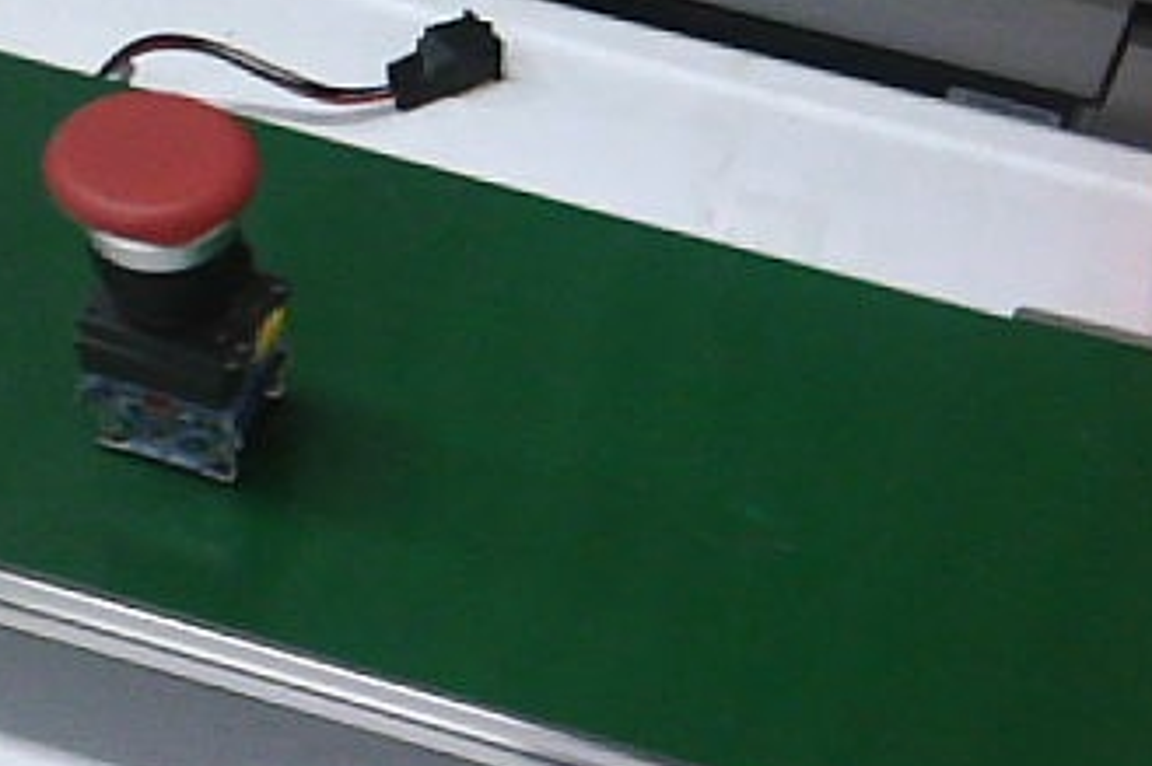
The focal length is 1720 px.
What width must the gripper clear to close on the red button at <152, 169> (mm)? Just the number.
38
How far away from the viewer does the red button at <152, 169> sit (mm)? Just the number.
321
